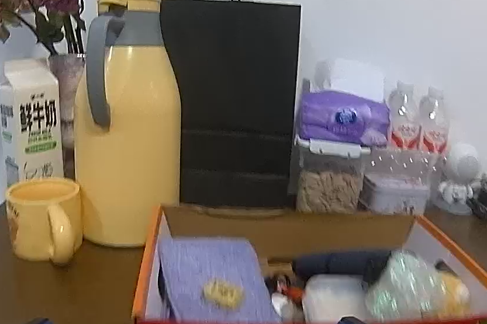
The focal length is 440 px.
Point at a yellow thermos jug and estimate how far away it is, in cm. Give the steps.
Location: (129, 150)
Edge pixels: (74, 121), (180, 121)
Apparent size = 180 - 74 = 106 px
True size ≈ 13.2 cm
Distance = focal length · true size / apparent size = 440 · 13.2 / 106 = 54.8 cm
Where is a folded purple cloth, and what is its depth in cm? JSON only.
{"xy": [214, 279], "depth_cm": 39.7}
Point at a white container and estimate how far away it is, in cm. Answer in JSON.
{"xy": [334, 298], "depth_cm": 35.5}
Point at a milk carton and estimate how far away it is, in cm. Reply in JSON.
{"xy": [33, 127], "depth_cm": 58.4}
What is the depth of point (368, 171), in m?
0.723
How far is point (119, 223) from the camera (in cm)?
54.4
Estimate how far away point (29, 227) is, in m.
0.494
